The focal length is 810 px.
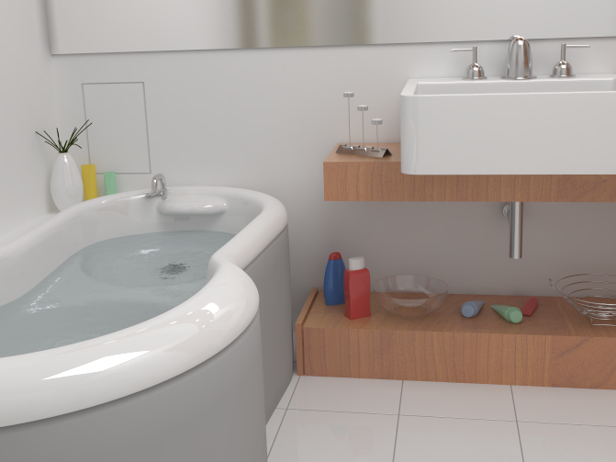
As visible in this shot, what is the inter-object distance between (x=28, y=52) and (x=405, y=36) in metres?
1.28

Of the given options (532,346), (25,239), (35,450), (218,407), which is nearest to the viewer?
(35,450)

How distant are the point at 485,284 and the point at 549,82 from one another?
74cm

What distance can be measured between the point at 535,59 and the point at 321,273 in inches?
40.9

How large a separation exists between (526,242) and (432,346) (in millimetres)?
530

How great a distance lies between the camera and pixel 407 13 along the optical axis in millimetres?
2656

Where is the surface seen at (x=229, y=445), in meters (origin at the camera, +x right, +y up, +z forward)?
(-0.14, -0.39, 1.49)

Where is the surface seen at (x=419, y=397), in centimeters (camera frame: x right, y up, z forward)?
(34, -50, 251)

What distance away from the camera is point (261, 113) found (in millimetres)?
2835

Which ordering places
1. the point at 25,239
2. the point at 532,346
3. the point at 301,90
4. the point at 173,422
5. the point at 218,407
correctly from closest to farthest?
1. the point at 173,422
2. the point at 218,407
3. the point at 25,239
4. the point at 532,346
5. the point at 301,90

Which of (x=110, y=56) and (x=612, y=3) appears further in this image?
(x=110, y=56)

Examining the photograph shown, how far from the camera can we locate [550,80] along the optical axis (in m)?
2.52

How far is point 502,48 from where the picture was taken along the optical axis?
2.65 m

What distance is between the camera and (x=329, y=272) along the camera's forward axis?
110 inches

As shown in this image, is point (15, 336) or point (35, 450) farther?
point (15, 336)

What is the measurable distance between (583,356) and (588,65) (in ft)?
3.02

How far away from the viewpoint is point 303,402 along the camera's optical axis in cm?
250

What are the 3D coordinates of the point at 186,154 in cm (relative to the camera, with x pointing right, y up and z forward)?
(-44, 28, 292)

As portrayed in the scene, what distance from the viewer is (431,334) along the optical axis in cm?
257

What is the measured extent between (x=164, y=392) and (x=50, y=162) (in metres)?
1.80

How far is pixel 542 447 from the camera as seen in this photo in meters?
2.21

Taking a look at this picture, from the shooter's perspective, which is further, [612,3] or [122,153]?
[122,153]

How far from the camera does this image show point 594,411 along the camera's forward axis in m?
2.39
